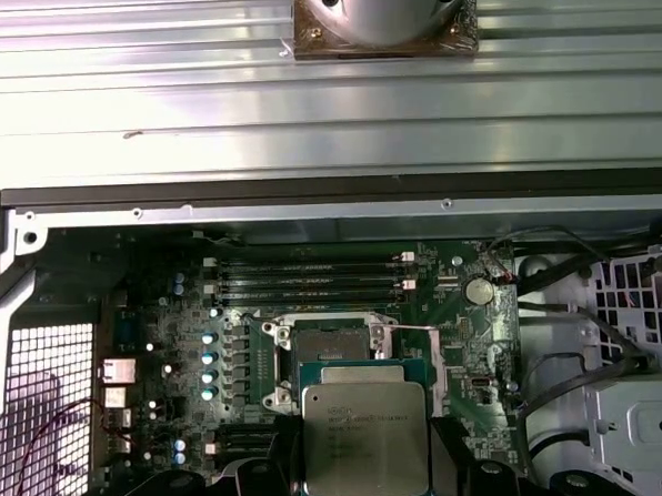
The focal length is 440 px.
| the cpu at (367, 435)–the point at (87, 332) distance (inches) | 9 |
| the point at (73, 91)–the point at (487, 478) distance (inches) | 17 |
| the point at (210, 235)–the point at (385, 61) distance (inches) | 8 |
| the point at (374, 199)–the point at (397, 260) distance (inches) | 6 |
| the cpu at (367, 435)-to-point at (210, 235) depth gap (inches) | 7 |
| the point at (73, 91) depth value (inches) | 15 |
